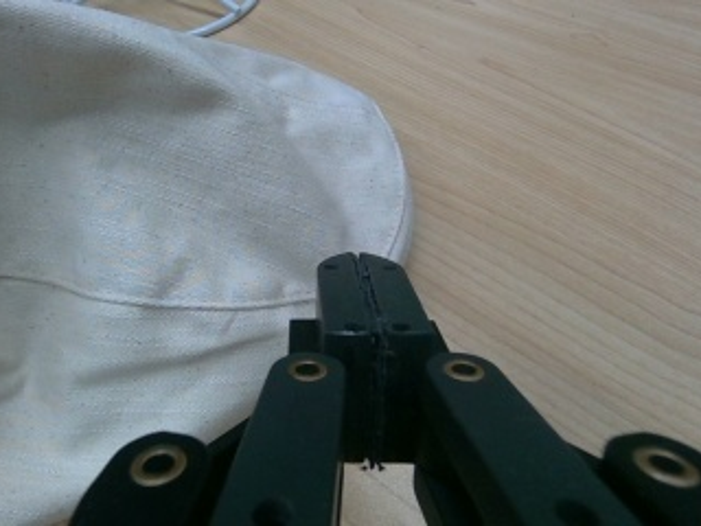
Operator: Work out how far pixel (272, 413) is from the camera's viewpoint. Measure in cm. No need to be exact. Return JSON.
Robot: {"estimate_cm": 6}
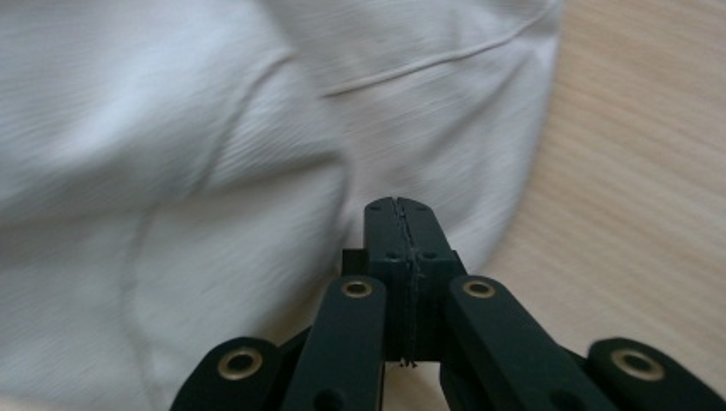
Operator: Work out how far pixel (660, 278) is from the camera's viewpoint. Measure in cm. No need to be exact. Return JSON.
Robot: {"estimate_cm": 12}
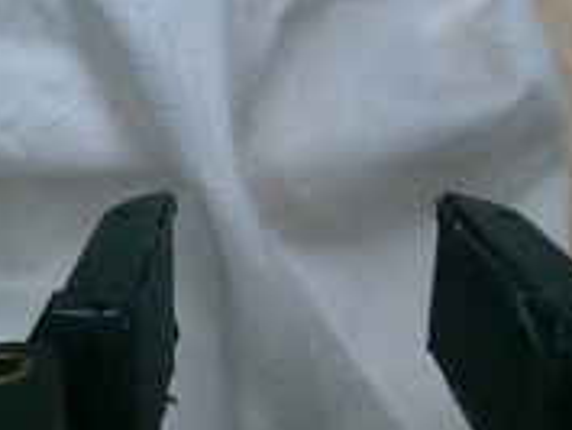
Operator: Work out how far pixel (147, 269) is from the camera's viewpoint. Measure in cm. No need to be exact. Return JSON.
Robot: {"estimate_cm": 8}
